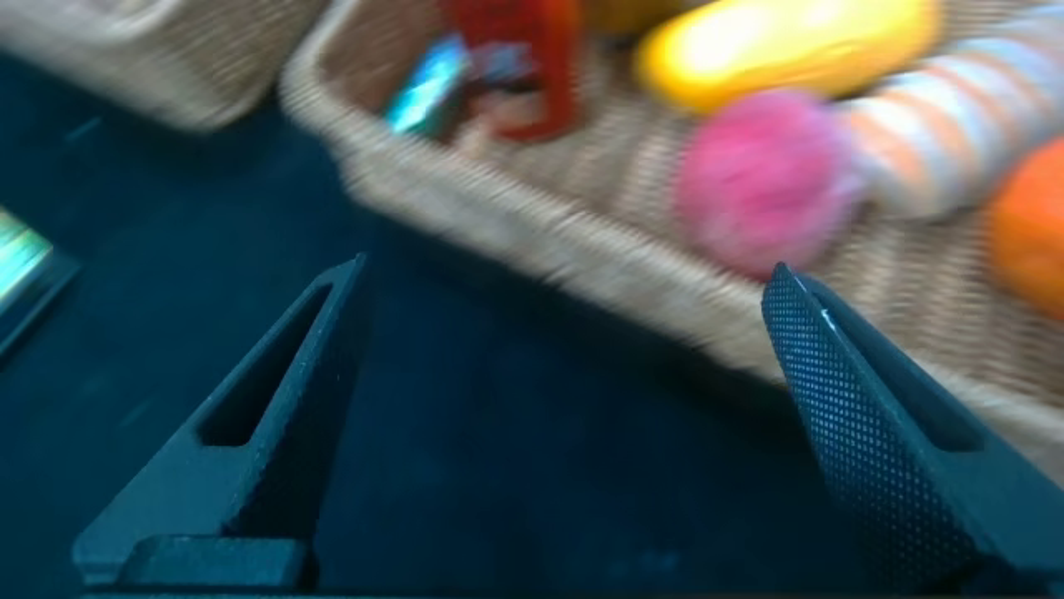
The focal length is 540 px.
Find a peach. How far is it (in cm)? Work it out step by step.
Pixel: (768, 180)
Edge pixels: (718, 112), (820, 251)
Span in pixels = √((820 − 718)² + (251 − 112)²) = 172 px
Real span ≈ 6.5 cm
Depth = focal length × real span ÷ span in pixels = 540 × 6.5 ÷ 172 = 20.4 cm
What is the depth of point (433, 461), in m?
0.236
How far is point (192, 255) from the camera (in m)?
0.279
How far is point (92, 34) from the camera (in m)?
0.243
